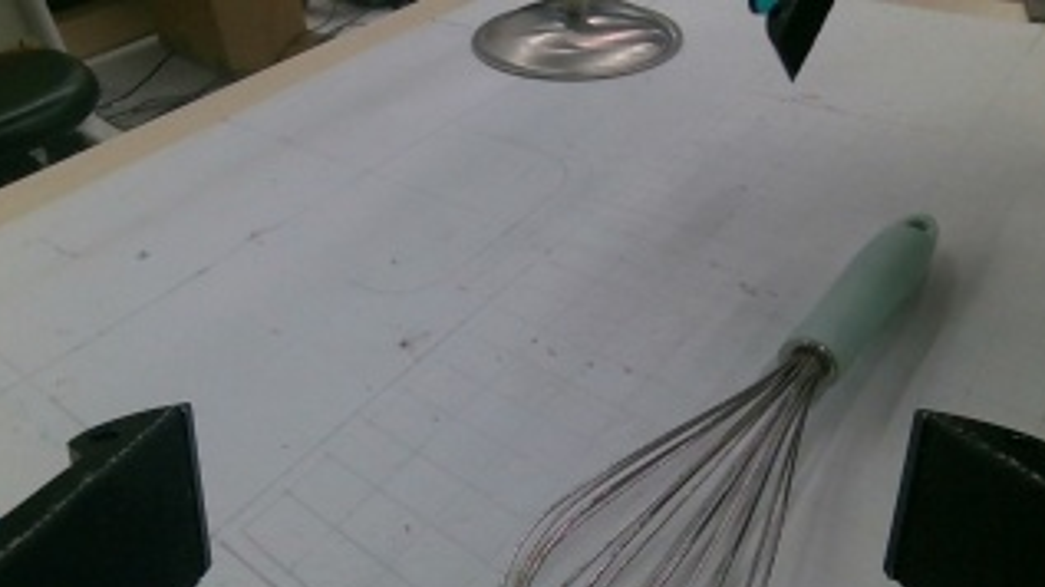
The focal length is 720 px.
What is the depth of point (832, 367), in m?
0.242
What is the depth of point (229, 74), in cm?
208.3
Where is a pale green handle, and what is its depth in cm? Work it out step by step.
Location: (878, 281)
Opposite edges: (842, 274), (888, 317)
Size in pixels = sqrt((888 - 842)**2 + (317 - 274)**2) = 63 px
Physical size ~ 2.3 cm
Distance from the camera = focal length * physical size / size in pixels = 720 * 2.3 / 63 = 26.3 cm
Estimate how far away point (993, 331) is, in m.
0.278
